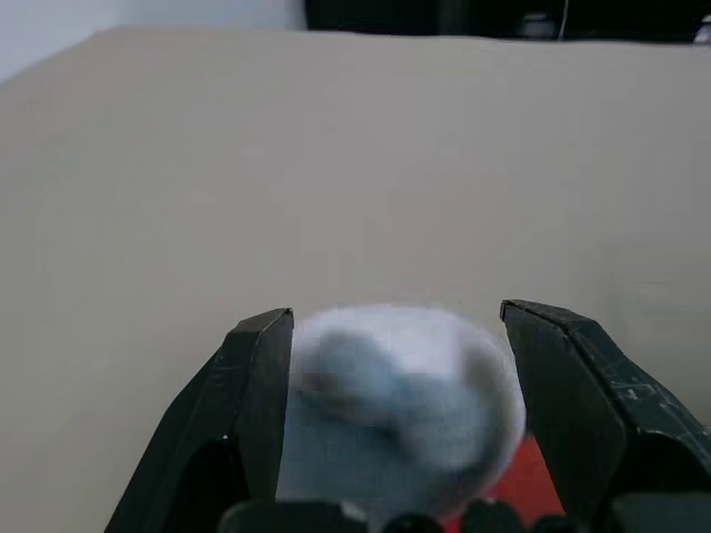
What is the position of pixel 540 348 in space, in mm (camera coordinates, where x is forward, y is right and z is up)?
(84, 36, -15)

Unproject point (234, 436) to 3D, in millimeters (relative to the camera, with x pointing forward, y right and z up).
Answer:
(61, -17, -24)

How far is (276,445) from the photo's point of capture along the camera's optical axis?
0.253ft

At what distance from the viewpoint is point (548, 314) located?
0.085m

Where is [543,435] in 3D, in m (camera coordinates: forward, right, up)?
(0.082, 0.035, -0.031)

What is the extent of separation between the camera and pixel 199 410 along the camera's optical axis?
0.208 ft

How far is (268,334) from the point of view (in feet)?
0.265

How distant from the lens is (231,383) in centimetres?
6.7

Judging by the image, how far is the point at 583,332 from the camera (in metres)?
0.076

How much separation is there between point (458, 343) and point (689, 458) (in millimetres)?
48

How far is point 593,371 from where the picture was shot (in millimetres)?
68

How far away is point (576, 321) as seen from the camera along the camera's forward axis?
79 millimetres

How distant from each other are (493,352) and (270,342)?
51mm

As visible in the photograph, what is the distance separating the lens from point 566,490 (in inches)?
2.85
